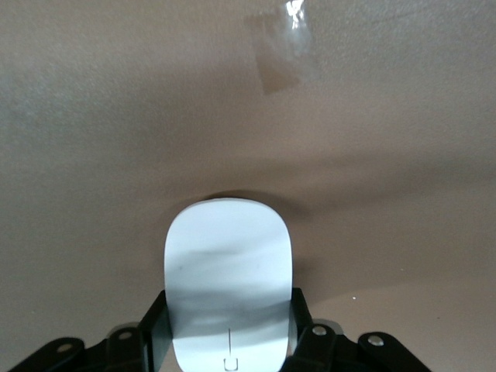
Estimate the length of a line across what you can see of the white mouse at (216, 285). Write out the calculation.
Physical size ≈ 5.8 cm
Edges: (165, 285), (291, 285)
Size in pixels = 291 - 165 = 126 px
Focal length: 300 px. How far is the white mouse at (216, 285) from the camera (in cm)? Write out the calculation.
Distance from the camera = focal length · physical size / size in pixels = 300 · 5.8 / 126 = 13.8 cm
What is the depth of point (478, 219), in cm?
15.1
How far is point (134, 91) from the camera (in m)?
0.123
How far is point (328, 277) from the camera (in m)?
0.161
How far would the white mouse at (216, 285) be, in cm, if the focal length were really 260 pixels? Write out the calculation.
Distance from the camera = focal length · physical size / size in pixels = 260 · 5.8 / 126 = 12.0 cm
